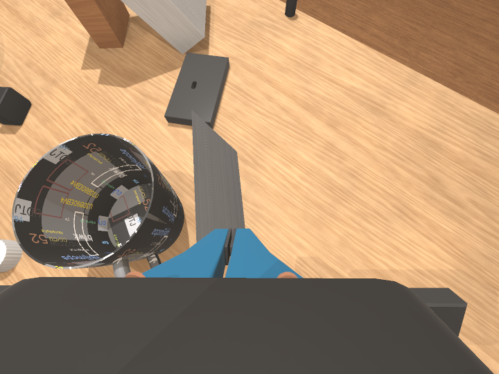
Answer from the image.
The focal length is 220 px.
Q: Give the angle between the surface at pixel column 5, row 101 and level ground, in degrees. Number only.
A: 89
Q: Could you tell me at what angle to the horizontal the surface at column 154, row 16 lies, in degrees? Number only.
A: 90
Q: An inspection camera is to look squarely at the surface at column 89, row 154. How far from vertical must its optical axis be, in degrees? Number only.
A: 87
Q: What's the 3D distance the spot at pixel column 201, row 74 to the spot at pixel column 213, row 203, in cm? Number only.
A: 19.6
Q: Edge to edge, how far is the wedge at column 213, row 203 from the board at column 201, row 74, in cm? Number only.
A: 3.6
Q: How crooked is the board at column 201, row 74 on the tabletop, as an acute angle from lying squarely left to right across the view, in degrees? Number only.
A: 80
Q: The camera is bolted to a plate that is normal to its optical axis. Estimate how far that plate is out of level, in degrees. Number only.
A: 19
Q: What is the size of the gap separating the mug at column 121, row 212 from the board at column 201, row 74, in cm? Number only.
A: 8.3
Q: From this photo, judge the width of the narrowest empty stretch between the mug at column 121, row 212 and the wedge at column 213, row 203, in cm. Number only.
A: 2.5
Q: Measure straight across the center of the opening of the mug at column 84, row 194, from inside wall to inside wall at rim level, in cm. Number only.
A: 9.5
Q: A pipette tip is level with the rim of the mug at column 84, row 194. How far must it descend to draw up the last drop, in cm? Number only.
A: 9.0
